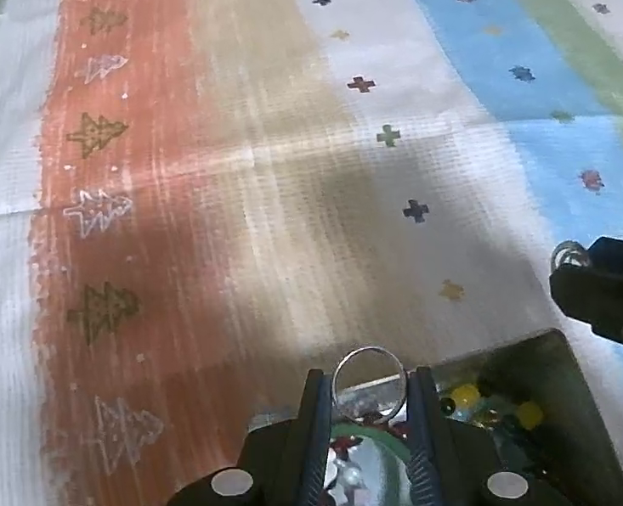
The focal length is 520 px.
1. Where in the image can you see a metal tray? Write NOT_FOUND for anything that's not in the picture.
x=585, y=421
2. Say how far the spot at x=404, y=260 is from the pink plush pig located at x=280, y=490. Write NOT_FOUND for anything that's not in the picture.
NOT_FOUND
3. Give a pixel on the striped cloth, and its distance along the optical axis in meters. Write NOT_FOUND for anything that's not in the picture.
x=206, y=107, 0.344 m
